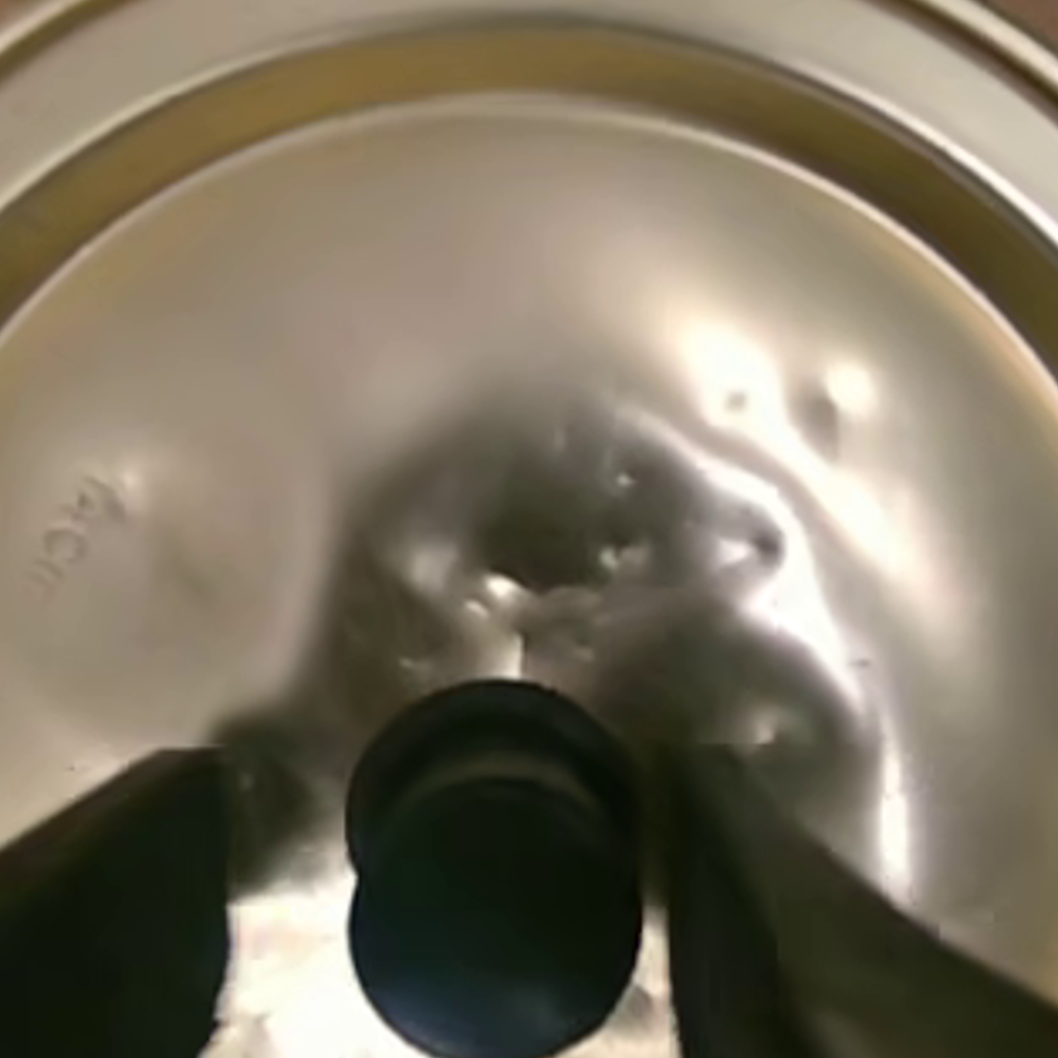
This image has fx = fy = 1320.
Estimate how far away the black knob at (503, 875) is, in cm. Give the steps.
Physical size ~ 2.1 cm
Opposite edges: (356, 875), (643, 875)
Size in pixels = 643 - 356 = 287 px
Distance = focal length * physical size / size in pixels = 1320 * 2.1 / 287 = 9.7 cm
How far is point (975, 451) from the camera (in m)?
0.126
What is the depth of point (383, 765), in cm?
10.9
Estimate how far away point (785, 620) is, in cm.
12.5
